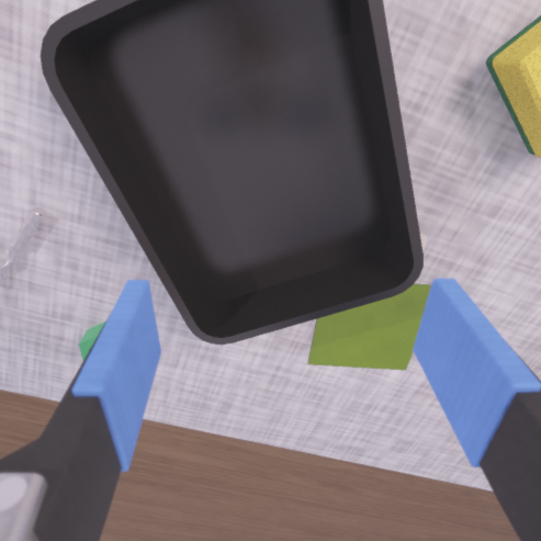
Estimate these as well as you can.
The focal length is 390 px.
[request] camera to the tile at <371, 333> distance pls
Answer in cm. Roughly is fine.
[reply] ~31 centimetres
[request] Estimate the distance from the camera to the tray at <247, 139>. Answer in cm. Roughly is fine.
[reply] ~23 centimetres
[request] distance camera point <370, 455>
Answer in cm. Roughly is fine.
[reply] ~39 centimetres
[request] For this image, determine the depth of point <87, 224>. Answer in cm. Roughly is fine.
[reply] ~25 centimetres
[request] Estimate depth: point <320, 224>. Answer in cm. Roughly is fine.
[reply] ~26 centimetres
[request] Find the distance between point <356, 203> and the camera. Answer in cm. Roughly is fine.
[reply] ~25 centimetres
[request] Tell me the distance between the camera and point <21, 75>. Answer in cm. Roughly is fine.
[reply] ~21 centimetres
